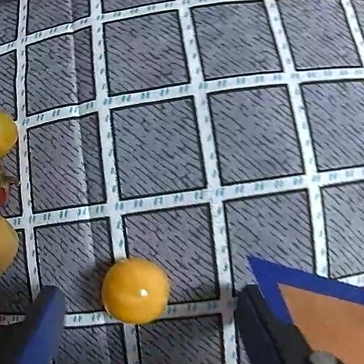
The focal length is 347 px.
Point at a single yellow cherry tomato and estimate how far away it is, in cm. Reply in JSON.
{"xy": [135, 290], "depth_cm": 11.5}
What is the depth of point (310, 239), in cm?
12.3
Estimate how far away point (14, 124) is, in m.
0.136
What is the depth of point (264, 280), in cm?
12.5
